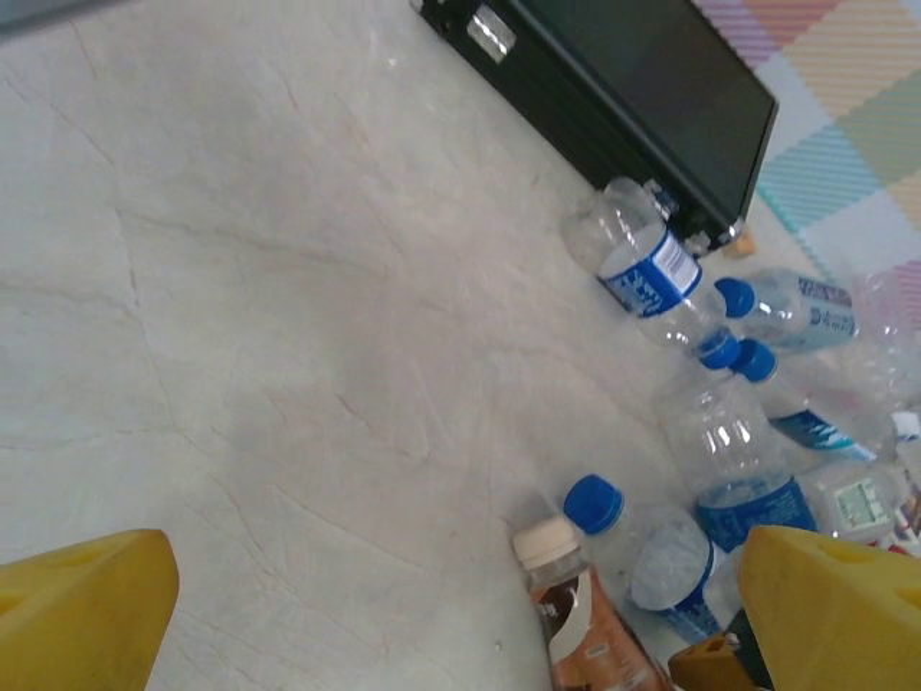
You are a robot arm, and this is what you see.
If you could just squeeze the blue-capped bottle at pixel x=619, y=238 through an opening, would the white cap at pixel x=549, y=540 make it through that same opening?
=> yes
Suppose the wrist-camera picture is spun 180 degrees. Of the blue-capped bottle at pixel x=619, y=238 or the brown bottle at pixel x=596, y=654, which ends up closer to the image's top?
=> the brown bottle
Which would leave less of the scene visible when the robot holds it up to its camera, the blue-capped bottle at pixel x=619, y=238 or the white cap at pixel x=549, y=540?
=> the blue-capped bottle
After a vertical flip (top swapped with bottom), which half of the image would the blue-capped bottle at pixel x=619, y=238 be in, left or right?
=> right
